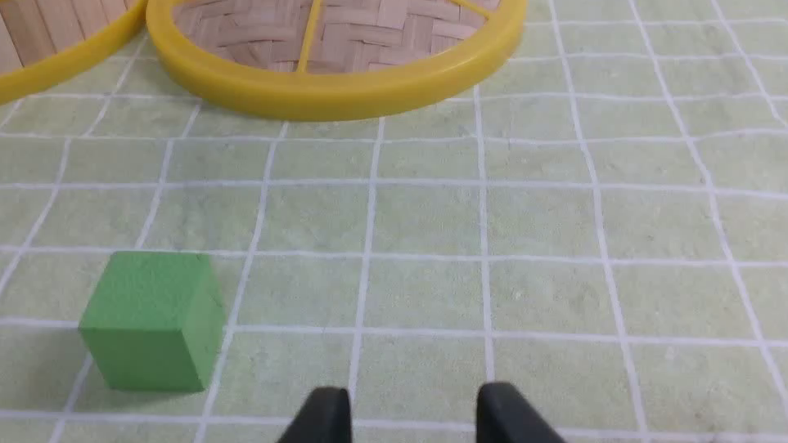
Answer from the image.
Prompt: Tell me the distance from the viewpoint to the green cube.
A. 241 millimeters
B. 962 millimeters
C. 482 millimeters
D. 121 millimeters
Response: A

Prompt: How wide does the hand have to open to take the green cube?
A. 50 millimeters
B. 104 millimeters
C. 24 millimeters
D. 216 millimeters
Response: A

